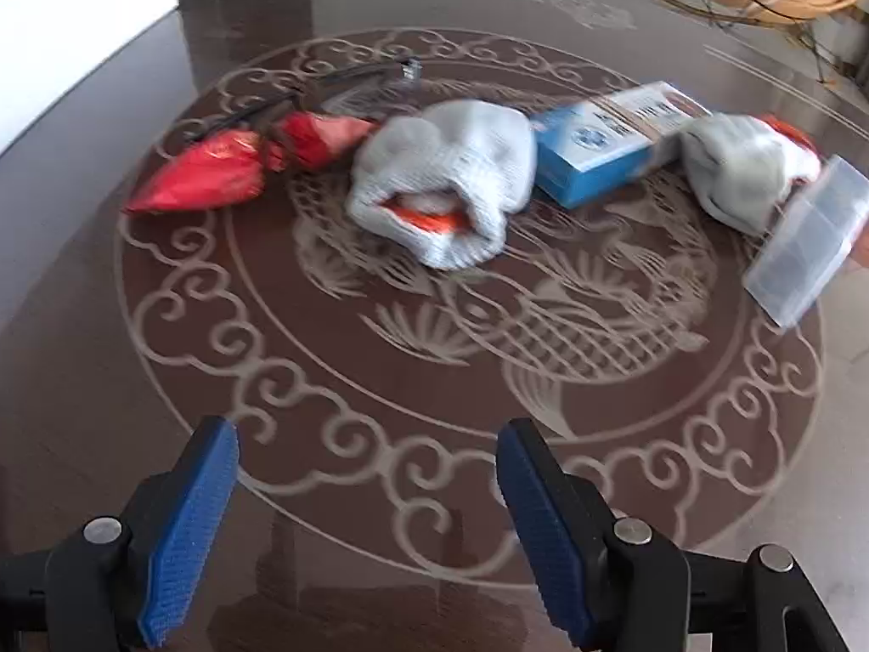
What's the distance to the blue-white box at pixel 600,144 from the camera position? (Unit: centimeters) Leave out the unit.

21.1

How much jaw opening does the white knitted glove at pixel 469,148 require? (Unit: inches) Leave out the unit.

2.8

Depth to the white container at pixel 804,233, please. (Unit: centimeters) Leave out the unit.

15.7

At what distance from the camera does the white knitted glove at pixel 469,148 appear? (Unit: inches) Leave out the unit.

7.3

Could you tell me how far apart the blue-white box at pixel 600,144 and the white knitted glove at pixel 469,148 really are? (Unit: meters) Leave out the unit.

0.073

